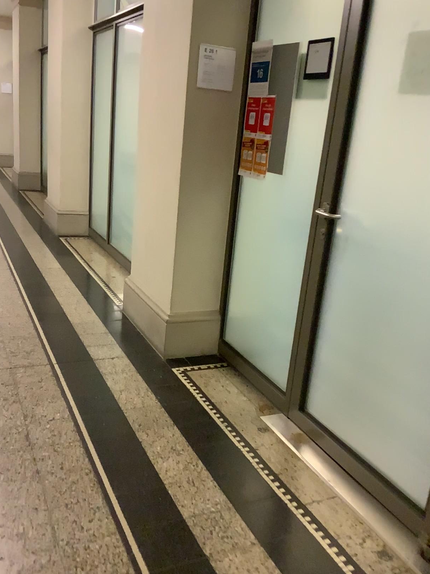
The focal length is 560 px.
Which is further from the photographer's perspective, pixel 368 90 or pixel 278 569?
pixel 368 90

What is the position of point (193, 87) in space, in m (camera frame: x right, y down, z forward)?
(-0.11, -1.06, 3.00)

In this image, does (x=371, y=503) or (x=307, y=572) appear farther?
(x=371, y=503)

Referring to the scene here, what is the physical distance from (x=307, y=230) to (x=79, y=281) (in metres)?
2.65

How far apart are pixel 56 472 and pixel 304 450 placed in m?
1.06

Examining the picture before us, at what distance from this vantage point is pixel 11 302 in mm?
4025

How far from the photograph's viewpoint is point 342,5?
228cm

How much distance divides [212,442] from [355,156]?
4.49 ft

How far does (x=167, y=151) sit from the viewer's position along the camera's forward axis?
3291mm

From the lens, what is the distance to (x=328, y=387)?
252cm

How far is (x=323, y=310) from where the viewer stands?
2.56 meters

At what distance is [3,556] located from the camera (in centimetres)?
174

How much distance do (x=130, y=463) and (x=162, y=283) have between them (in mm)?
1336

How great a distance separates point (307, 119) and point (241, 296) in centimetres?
113

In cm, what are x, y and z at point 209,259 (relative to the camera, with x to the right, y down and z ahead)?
(-3, -16, 332)

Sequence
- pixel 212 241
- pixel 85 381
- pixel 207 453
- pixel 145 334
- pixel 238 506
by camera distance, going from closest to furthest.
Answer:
pixel 238 506 → pixel 207 453 → pixel 85 381 → pixel 212 241 → pixel 145 334

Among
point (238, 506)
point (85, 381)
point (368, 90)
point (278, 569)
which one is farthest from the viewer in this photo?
point (85, 381)

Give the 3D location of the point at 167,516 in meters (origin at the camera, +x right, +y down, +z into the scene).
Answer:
(-0.17, 0.82, 1.99)

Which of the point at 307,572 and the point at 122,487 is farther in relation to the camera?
the point at 122,487

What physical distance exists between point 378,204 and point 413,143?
27 centimetres

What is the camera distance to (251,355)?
124 inches

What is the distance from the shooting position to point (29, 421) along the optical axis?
2.51 metres

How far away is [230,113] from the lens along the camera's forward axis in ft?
10.2
